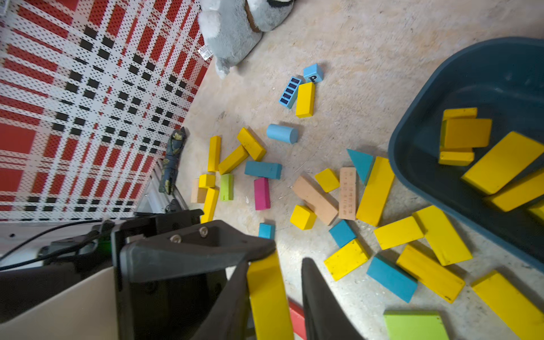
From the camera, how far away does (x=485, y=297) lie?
19.7 cm

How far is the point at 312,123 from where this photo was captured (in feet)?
1.213

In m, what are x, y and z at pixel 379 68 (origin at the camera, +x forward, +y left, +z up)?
(0.314, -0.175, 0.153)

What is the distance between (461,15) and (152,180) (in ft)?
2.891

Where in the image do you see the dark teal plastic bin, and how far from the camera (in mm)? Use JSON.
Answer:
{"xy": [412, 164], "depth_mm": 259}

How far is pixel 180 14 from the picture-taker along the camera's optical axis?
565 mm

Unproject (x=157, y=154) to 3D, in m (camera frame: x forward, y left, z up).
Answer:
(0.710, 0.431, 0.046)

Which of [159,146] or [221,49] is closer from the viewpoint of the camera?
[221,49]

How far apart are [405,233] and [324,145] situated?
174 mm

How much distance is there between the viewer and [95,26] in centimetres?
46.7

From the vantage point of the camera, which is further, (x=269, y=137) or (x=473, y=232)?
(x=269, y=137)

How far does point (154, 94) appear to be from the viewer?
24.17 inches

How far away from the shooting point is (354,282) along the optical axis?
28.0 centimetres

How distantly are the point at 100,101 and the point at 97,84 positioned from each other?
0.144 feet

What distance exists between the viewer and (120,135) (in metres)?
0.605

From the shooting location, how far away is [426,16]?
287 millimetres

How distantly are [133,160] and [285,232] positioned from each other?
612 millimetres
